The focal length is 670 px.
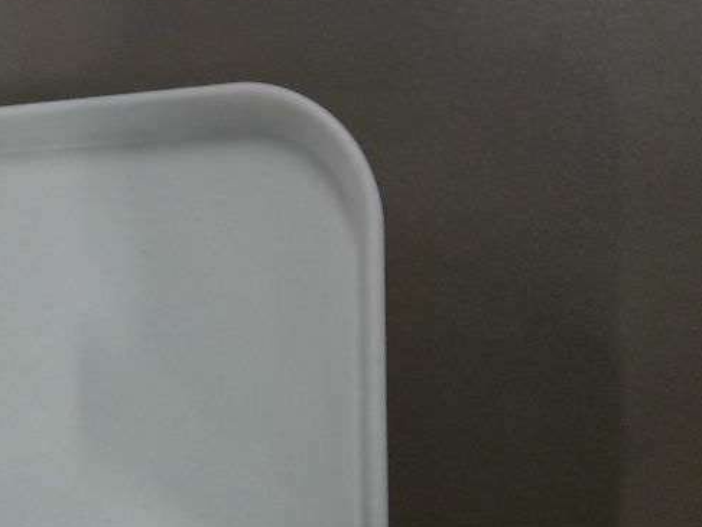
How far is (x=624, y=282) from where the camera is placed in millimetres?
181

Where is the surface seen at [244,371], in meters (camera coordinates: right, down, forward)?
(-0.030, 0.030, 0.186)

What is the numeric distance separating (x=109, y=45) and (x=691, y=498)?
213 mm

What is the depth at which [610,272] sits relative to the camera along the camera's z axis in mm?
181

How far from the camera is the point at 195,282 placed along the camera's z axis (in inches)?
7.48

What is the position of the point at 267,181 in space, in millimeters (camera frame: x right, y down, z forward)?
(-24, -23, 188)

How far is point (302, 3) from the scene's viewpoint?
0.20 m

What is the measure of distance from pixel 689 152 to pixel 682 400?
6.5 centimetres

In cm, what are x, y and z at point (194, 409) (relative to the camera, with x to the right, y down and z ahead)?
(-4.4, 4.1, 18.8)

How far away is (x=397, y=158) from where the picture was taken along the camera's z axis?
0.629ft

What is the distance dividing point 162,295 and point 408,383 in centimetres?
7.4

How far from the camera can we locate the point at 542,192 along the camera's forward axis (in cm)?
18.5

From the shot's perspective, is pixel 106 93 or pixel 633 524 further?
pixel 106 93

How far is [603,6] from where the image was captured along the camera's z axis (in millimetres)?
183

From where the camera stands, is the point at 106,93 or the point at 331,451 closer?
the point at 331,451

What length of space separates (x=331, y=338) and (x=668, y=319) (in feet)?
0.29

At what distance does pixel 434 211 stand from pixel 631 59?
0.219 feet

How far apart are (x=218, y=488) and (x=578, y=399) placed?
0.328 feet

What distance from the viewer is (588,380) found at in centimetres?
18.2

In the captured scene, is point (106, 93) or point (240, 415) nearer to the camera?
point (240, 415)

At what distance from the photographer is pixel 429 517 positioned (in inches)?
7.40
